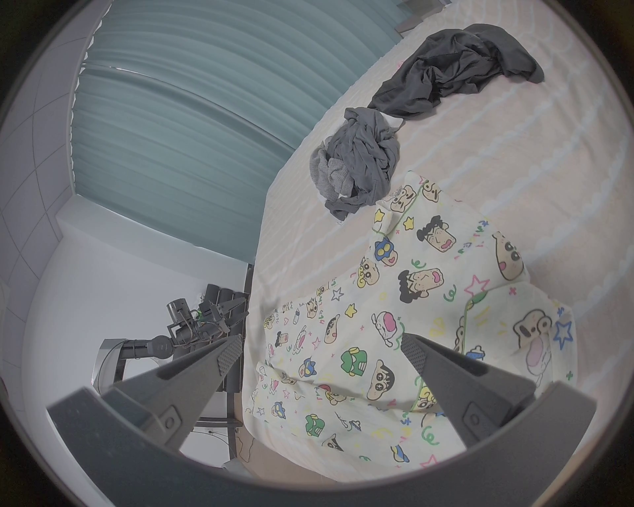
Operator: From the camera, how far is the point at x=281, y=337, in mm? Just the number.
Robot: 417
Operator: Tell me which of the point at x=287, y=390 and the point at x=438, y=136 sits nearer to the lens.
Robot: point at x=438, y=136
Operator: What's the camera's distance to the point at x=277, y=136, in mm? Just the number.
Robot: 1199
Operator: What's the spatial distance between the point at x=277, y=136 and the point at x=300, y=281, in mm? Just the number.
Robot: 1293
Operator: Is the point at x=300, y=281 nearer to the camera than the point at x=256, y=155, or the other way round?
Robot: point at x=300, y=281
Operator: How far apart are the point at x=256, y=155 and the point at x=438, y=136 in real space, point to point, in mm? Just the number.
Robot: 1450
